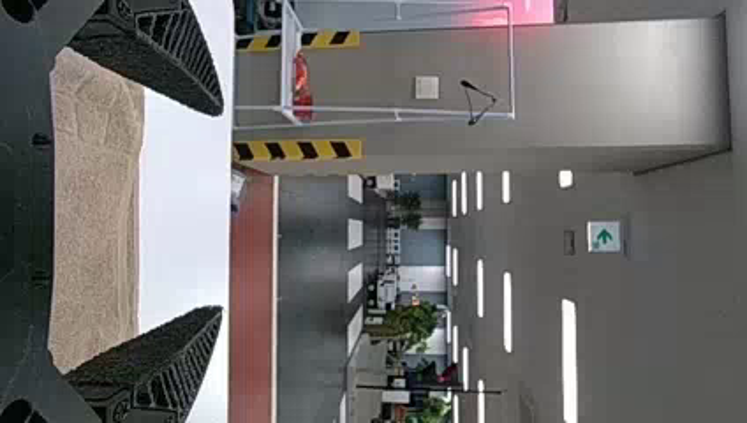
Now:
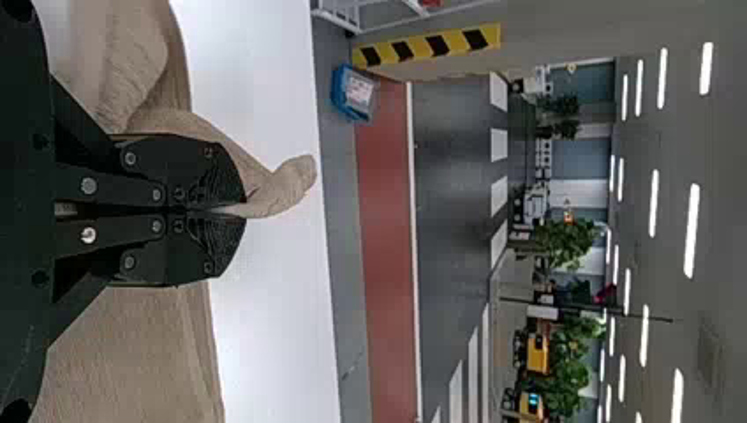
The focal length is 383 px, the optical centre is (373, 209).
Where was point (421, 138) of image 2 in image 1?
[285, 228]
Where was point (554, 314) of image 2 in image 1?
[406, 398]
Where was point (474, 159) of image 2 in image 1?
[333, 248]
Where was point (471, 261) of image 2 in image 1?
[329, 350]
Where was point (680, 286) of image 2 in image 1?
[504, 360]
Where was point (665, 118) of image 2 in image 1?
[483, 218]
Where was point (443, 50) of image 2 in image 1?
[312, 154]
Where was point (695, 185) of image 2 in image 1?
[506, 273]
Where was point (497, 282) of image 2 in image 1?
[354, 369]
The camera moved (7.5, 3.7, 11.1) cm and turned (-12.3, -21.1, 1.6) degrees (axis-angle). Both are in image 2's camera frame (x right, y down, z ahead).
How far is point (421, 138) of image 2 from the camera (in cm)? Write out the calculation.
Same point in image 1: (285, 228)
Lens distortion: small
With the camera's turn undone = (285, 228) rotated by (12.3, 21.1, -1.6) degrees = (428, 145)
Parallax in x = 428 - 421 = 7 px, too small to triangulate
Depth ≈ 332.3 cm
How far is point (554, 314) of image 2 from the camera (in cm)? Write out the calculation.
Same point in image 1: (406, 398)
Lens distortion: small
With the camera's turn undone = (406, 398) rotated by (12.3, 21.1, -1.6) degrees = (556, 314)
Parallax in x = 556 - 554 = 2 px, too small to triangulate
Depth ≈ 1228.1 cm
